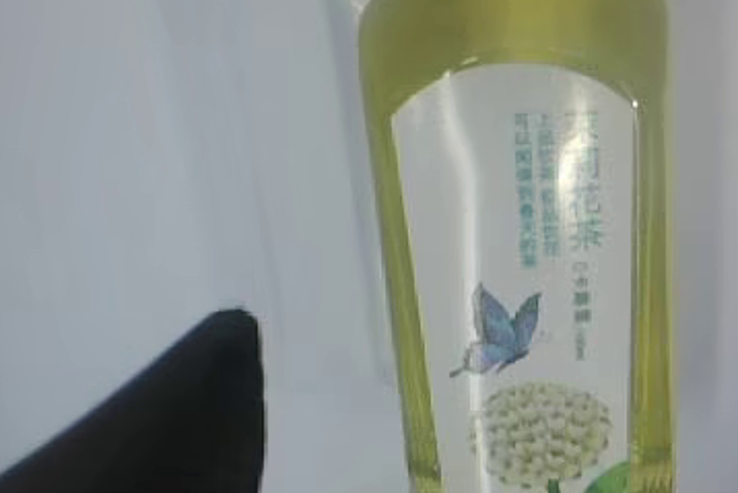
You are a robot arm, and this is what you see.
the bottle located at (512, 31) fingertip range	0.074 metres.
